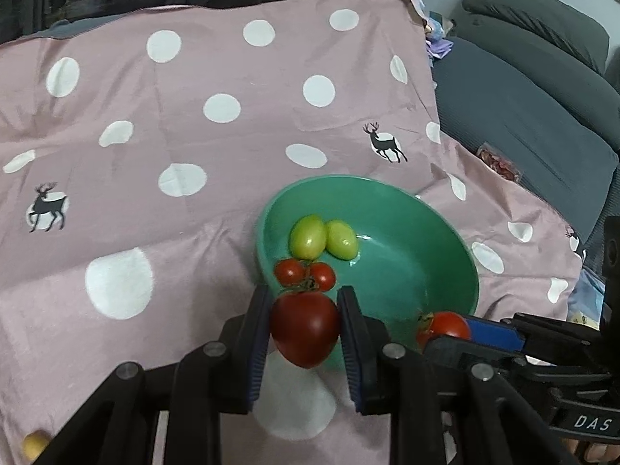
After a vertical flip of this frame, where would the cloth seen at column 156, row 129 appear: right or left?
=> left
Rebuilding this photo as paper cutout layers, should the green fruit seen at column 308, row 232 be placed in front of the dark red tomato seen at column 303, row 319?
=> no
